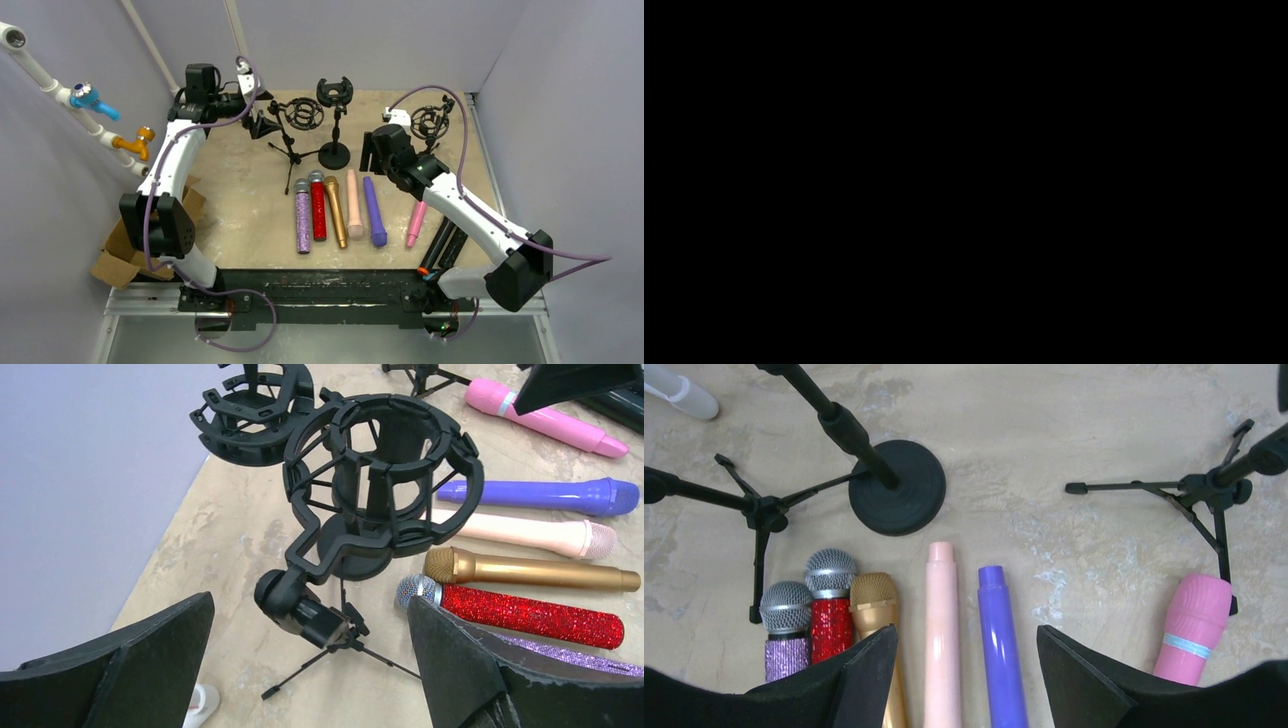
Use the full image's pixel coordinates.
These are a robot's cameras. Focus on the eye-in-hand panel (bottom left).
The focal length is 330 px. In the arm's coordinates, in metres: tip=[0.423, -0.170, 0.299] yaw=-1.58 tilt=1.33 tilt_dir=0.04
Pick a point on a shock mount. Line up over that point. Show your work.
Shock mount: at (384, 478)
Spot straight below the gripper: (310, 601)
Error right in the image: about 0.039 m
Error up in the image: about 0.040 m
Image right, in the arm's axes = (cos(yaw), sin(yaw)) = (cos(-1.58), sin(-1.58)) = (-0.009, -1.000)
Image up, in the arm's axes = (-sin(yaw), cos(yaw)) = (1.000, -0.009)
Move = error right * image right + error up * image up = 0.039 * (-0.009, -1.000) + 0.040 * (1.000, -0.009) = (0.040, -0.039) m
New position = tip + move = (0.423, -0.170) + (0.040, -0.039) = (0.463, -0.209) m
Distance to move = sqrt(0.040^2 + (-0.039)^2) = 0.056 m
Lined up already (within 0.02 m)? 0.056 >= 0.02, so no
